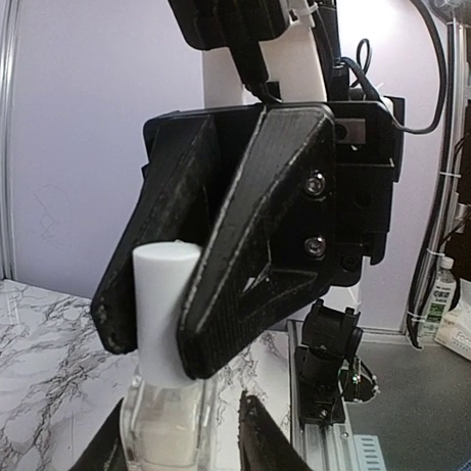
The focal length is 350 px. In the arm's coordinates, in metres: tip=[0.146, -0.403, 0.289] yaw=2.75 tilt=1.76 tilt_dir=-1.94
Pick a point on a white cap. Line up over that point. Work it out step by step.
White cap: pixel (165, 266)
Going straight down, the gripper lands at: (189, 411)
Error right in the picture ≈ -0.010 m
Error up in the picture ≈ -0.011 m (measured parallel to the ground, though from here the point appears above the landing spot)
Picture right, in the arm's axes = (cos(yaw), sin(yaw)) = (cos(2.75), sin(2.75)) = (-0.924, 0.382)
Picture up, in the arm's axes = (-sin(yaw), cos(yaw)) = (-0.382, -0.924)
Move = error right × picture right + error up × picture up = -0.010 × (-0.924, 0.382) + (-0.011) × (-0.382, -0.924) = (0.013, 0.006) m
Goal = tip + move = (0.146, -0.403) + (0.013, 0.006) = (0.159, -0.397) m
Distance to move = √(0.013² + 0.006²) = 0.014 m
Already lined up (within 0.02 m)? 0.014 < 0.02, so yes
